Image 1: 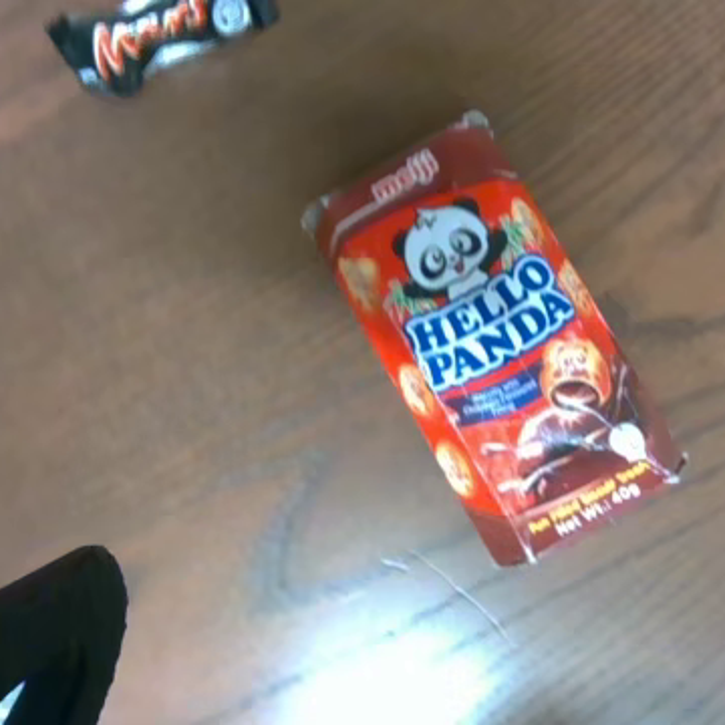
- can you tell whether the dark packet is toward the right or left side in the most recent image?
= left
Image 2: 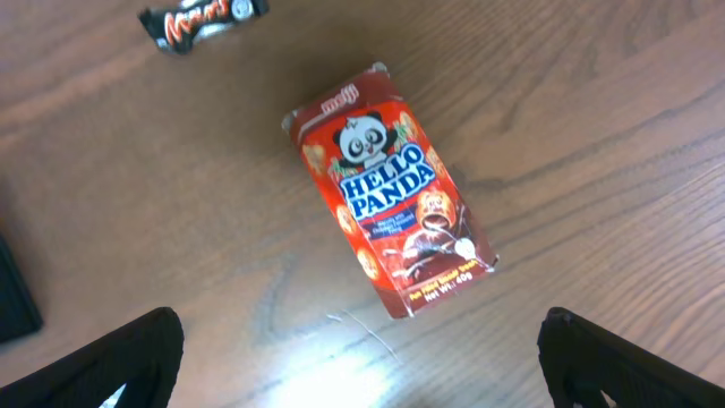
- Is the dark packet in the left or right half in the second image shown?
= left
